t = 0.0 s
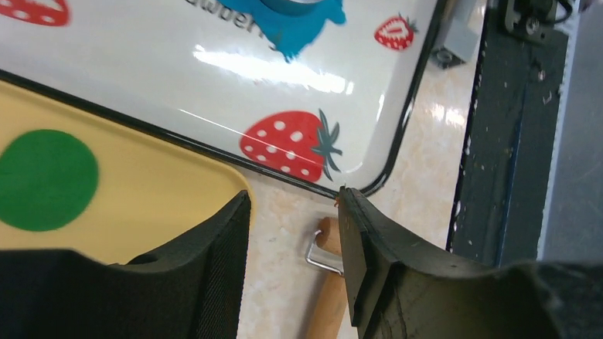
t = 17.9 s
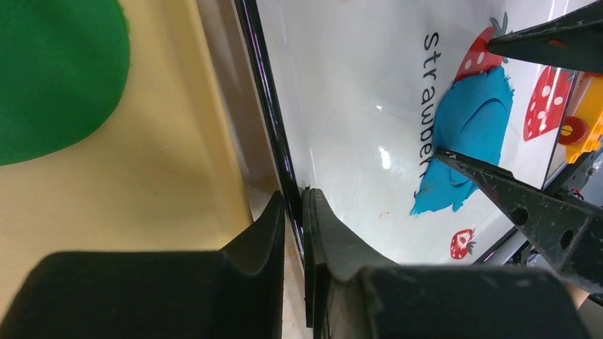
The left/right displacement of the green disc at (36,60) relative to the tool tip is 6.6 cm to the left.
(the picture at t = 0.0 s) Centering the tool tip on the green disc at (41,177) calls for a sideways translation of 16.5 cm to the left.
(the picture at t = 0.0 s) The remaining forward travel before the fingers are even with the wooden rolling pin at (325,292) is 0.6 cm.
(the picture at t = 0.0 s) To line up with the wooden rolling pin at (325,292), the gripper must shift right.
